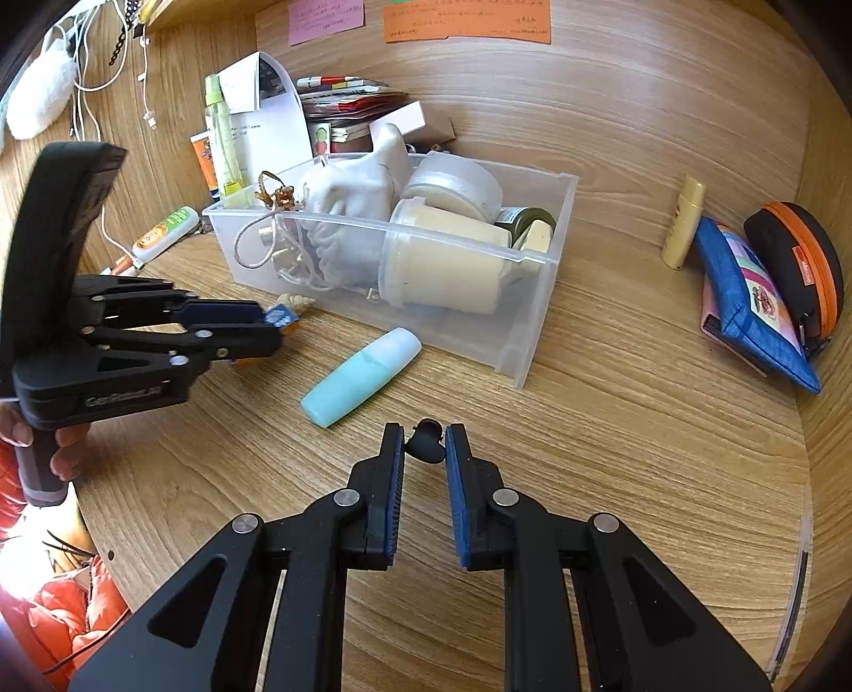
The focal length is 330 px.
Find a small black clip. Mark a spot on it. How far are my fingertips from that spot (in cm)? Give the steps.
Where the fingertips would meet: at (423, 444), depth ≈ 12.9 cm
Small black clip: at (424, 445), depth ≈ 11.9 cm
Forward = object depth − fingertip depth = 11.9 − 12.9 = -1.0 cm
Right of the fingertips ≈ 0.0 cm
Down from the fingertips ≈ -0.2 cm
Straight-line distance = √(forward² + right² + down²) = √((-1.0)² + 0.0² + (-0.2)²) = 1.0 cm
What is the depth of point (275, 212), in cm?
16.3
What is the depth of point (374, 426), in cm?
15.8
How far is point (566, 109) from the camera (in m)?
0.258
